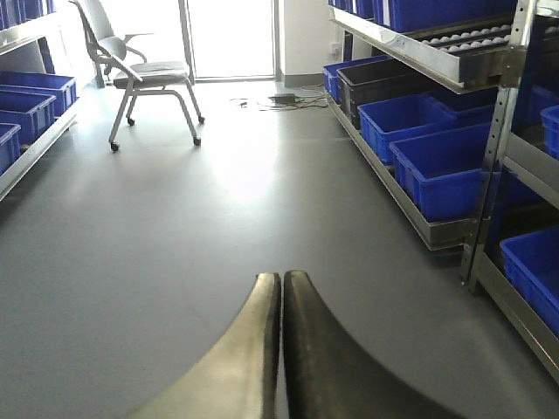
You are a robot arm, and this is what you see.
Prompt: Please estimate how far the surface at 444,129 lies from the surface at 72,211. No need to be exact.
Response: 1.7 m

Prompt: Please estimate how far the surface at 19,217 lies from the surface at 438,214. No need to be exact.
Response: 1.8 m

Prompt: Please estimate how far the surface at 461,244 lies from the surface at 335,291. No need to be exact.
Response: 0.5 m

